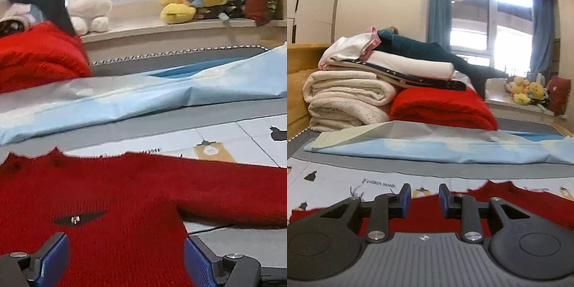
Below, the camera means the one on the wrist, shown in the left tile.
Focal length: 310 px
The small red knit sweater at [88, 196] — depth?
46.8 centimeters
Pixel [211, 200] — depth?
41.4 centimeters
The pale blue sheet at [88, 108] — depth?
82.0 centimeters
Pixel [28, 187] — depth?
50.9 centimeters
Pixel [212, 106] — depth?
76.9 centimeters
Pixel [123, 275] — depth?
32.5 centimeters
